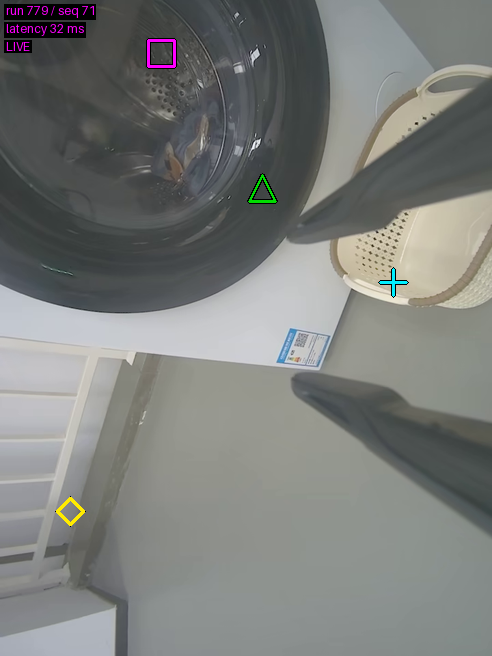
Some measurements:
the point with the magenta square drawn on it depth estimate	13.7 inches
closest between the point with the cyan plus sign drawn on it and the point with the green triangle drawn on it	the point with the green triangle drawn on it
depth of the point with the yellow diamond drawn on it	54.8 inches
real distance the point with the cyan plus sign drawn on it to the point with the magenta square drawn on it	16.8 inches
